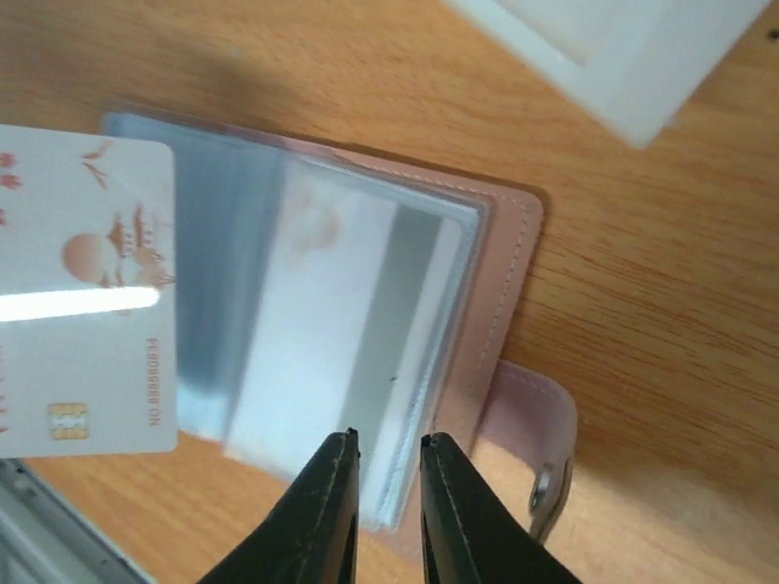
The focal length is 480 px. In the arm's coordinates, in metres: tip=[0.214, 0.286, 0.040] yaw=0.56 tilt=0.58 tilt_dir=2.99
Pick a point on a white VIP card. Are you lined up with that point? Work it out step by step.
White VIP card: at (88, 260)
Spot straight below the gripper: (440, 413)
Offset right in the picture ~ -0.072 m
Offset up in the picture ~ 0.039 m
Picture right, in the arm's axes = (cos(yaw), sin(yaw)) = (cos(0.56), sin(0.56)) = (0.847, 0.531)
Picture up, in the arm's axes = (-sin(yaw), cos(yaw)) = (-0.531, 0.847)
Move = offset right * picture right + offset up * picture up = -0.072 * (0.847, 0.531) + 0.039 * (-0.531, 0.847) = (-0.082, -0.005) m
Goal = tip + move = (0.214, 0.286) + (-0.082, -0.005) = (0.132, 0.281) m
Distance to move = sqrt((-0.082)**2 + (-0.005)**2) = 0.082 m
Lined up (within 0.02 m)? 0.082 >= 0.02, so no
